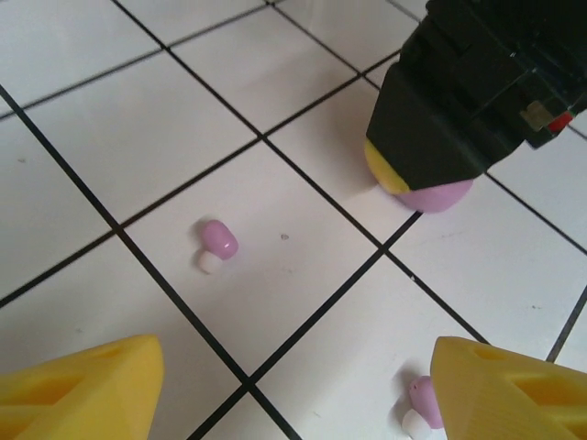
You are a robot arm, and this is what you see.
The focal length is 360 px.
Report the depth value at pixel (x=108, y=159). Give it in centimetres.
20.2 cm

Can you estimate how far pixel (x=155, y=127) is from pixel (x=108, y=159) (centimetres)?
3.3 cm

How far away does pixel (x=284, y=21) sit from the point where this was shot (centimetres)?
28.5 cm

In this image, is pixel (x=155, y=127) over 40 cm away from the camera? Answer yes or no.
No

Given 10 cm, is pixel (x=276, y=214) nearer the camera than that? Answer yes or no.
No

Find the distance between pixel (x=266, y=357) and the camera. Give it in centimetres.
16.6 cm

